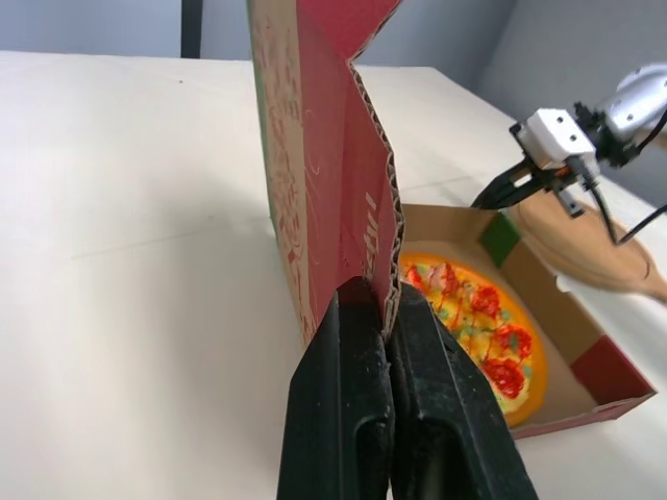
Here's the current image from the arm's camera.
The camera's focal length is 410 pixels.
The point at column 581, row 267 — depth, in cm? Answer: 46 cm
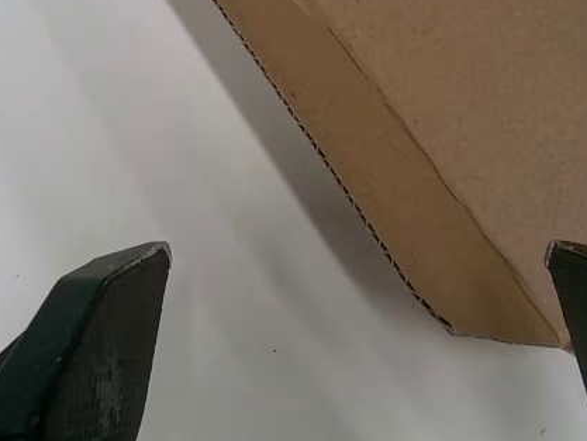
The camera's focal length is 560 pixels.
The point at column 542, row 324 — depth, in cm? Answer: 11 cm
